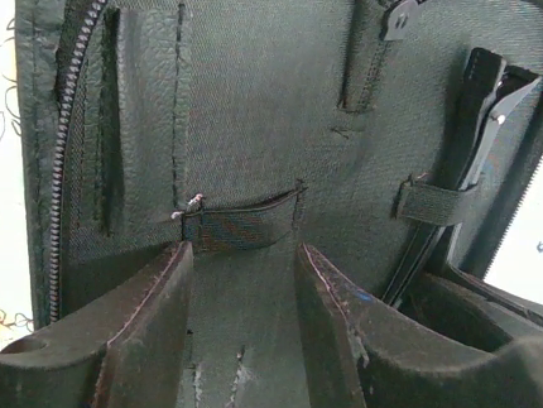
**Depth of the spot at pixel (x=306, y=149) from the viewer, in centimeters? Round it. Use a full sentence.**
The z-distance from the camera to the spot at pixel (x=306, y=149) is 16 cm.

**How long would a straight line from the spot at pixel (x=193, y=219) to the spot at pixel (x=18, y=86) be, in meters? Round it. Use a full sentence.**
The spot at pixel (x=18, y=86) lies at a distance from the spot at pixel (x=193, y=219) of about 0.06 m.

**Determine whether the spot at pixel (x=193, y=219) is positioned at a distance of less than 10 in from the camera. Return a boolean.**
true

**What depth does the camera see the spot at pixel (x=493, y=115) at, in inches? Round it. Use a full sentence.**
The spot at pixel (x=493, y=115) is at a depth of 7 in.

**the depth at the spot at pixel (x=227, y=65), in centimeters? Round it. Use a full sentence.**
Looking through the camera, the spot at pixel (x=227, y=65) is about 13 cm away.

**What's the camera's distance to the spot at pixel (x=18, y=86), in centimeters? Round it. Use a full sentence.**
The distance from the camera to the spot at pixel (x=18, y=86) is 11 cm.

